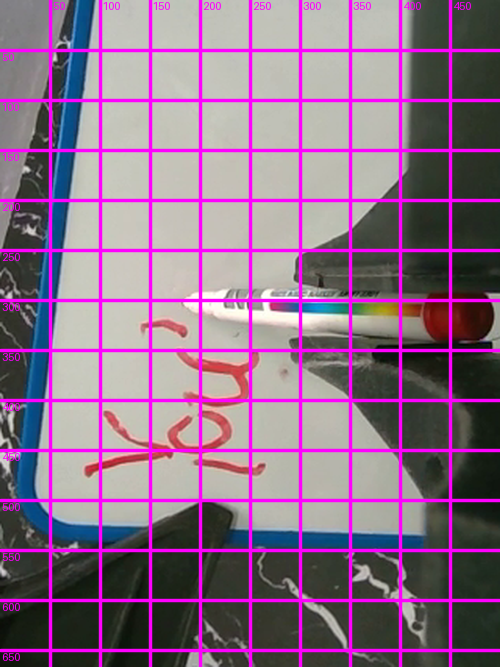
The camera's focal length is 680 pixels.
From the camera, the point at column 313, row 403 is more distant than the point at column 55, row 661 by 3.5 centimeters.
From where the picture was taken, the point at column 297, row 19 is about 23.6 centimeters away.
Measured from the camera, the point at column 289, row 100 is 23.9 centimeters away.
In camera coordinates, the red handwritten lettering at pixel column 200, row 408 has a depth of 24.2 centimeters.
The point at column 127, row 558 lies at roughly 23.3 centimeters from the camera.
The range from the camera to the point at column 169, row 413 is 24.0 centimeters.
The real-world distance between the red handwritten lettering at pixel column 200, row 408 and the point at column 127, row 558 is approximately 5.5 centimeters.
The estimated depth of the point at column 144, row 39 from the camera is 22.0 centimeters.
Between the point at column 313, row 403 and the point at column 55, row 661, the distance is 11.9 centimeters.
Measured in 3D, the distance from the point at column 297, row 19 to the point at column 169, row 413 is 14.8 centimeters.
